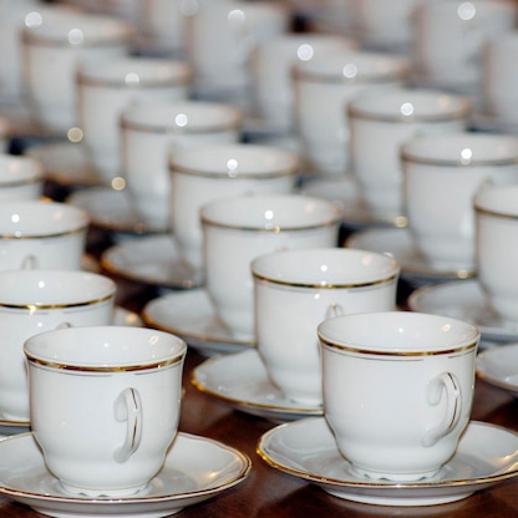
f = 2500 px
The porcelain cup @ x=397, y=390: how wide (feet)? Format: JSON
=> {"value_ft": 0.3}
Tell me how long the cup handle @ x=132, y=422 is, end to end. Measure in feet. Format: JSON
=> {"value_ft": 0.1}
